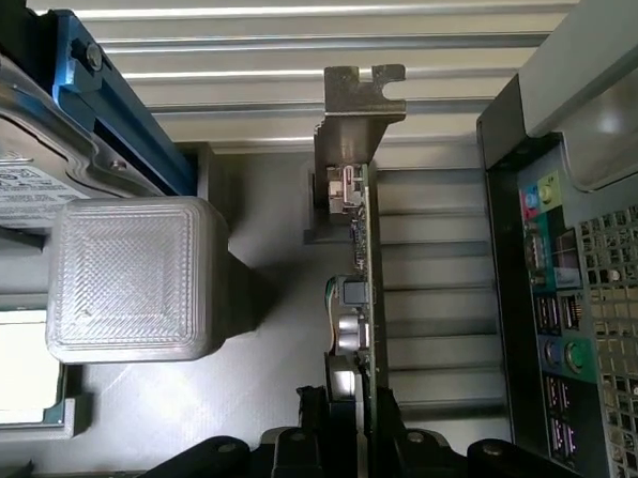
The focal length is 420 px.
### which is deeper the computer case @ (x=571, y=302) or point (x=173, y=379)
Point (x=173, y=379), by depth.

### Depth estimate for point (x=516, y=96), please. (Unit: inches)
7.1 inches from the camera.

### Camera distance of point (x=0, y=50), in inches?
The depth is 3.0 inches.

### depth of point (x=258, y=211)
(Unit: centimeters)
21.7 centimeters from the camera.

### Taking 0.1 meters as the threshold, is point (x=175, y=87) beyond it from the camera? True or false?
true

